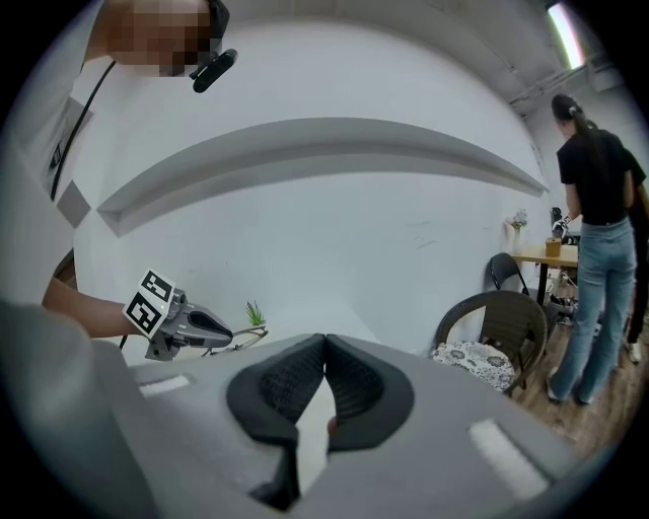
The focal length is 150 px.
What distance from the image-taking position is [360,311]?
0.650 meters

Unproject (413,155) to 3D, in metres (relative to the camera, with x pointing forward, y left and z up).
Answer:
(0.665, -0.469, 0.548)

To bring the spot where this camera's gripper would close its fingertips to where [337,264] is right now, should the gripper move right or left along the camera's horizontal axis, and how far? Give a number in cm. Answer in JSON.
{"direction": "right", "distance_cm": 5.4}

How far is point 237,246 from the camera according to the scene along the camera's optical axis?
566mm

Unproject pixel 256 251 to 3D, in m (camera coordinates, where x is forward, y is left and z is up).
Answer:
(0.577, 0.276, 0.024)

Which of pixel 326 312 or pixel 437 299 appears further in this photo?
pixel 437 299

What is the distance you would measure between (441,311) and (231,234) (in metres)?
1.129

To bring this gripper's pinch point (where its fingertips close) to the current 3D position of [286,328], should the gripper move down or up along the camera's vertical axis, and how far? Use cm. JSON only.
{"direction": "down", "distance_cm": 21.5}

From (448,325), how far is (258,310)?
3.236 feet

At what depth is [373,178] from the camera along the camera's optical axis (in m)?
0.635

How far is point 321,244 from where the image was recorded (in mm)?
614

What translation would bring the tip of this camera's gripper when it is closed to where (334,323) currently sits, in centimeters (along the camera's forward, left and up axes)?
(42.2, -3.8, -18.6)

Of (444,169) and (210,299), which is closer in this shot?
(210,299)

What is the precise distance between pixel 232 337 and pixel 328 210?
0.536 metres

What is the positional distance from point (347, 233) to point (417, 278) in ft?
1.374

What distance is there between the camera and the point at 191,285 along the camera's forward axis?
0.540 metres

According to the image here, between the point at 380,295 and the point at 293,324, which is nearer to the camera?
the point at 293,324

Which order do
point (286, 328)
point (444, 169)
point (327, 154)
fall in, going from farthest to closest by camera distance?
point (444, 169)
point (327, 154)
point (286, 328)

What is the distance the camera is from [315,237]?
1.997 ft

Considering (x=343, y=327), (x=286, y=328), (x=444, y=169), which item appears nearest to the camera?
(x=343, y=327)

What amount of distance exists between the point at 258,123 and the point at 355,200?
0.477 meters

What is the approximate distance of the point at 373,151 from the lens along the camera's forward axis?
631 mm

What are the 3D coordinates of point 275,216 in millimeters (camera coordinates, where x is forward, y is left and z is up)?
(583, 200, 165)

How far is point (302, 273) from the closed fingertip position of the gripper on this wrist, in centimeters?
50.8

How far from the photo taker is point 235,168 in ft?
1.793

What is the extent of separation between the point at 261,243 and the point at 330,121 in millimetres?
539

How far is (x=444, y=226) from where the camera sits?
0.706 m
